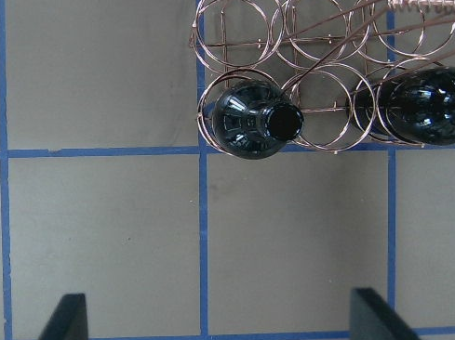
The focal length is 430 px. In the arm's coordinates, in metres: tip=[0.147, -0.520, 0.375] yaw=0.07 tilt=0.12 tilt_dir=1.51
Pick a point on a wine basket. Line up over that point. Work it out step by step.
Wine basket: pixel (322, 67)
Where the gripper would land: (190, 195)
Offset right in the image ~ 0.167 m
Offset up in the image ~ 0.156 m
Image right, in the arm's axes = (cos(yaw), sin(yaw)) = (cos(0.07), sin(0.07)) = (0.998, 0.070)
Image up, in the arm's axes = (-sin(yaw), cos(yaw)) = (-0.070, 0.998)
Move = offset right * image right + offset up * image up = 0.167 * (0.998, 0.070) + 0.156 * (-0.070, 0.998) = (0.156, 0.167) m
Goal = tip + move = (0.147, -0.520) + (0.156, 0.167) = (0.303, -0.353) m
Distance to move = sqrt(0.156**2 + 0.167**2) = 0.229 m
Already lined up (within 0.02 m)? 0.229 >= 0.02, so no
